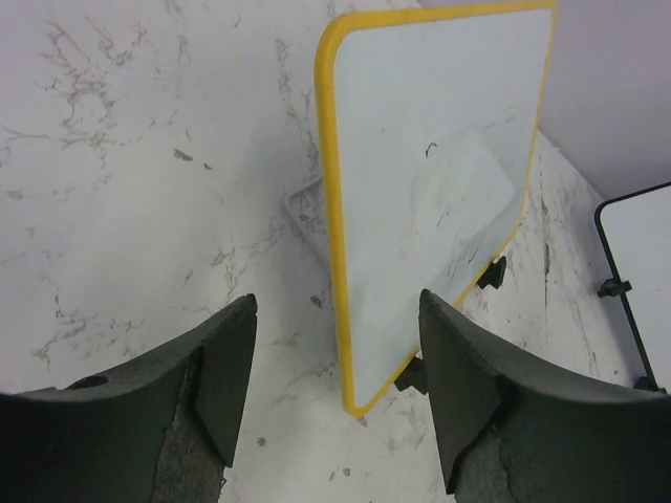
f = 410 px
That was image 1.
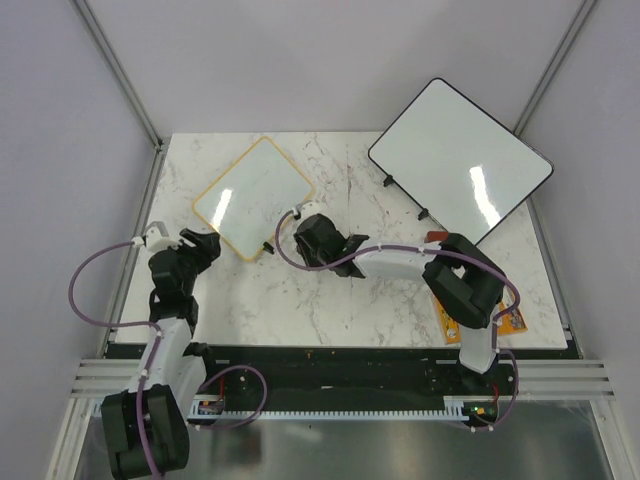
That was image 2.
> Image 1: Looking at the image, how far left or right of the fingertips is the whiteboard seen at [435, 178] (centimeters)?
5.7 cm right
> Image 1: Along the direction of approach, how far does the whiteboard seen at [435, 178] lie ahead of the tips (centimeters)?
10.5 cm
